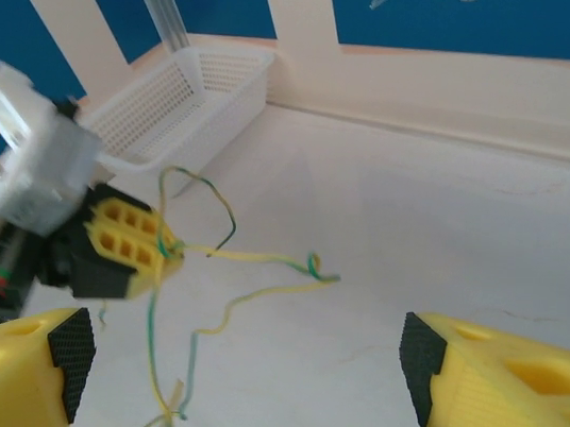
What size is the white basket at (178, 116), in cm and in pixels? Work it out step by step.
True size: about 35.4 cm
Edges: (107, 168), (270, 51)
Size in the image = sqrt((270 - 107)^2 + (168 - 51)^2) = 201 px
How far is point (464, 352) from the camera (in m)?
0.071
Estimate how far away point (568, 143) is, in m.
0.527
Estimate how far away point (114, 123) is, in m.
0.801
